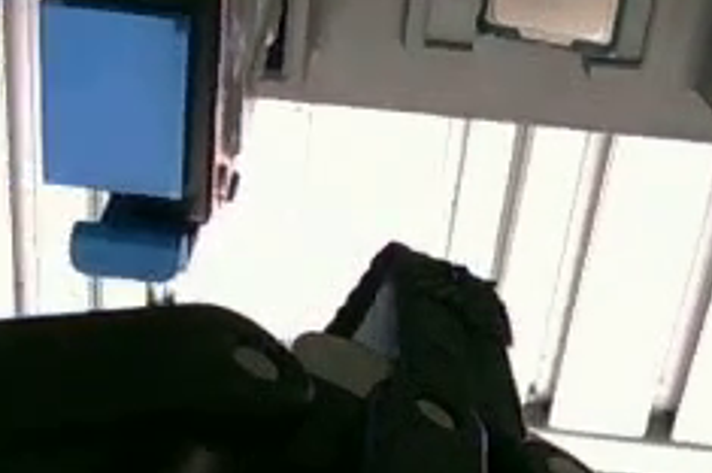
For a two-finger grasp, how wide is the blue block at column 113, row 62? 2.0cm
From where this photo was taken, how far away is the blue block at column 113, row 62? 16.5cm
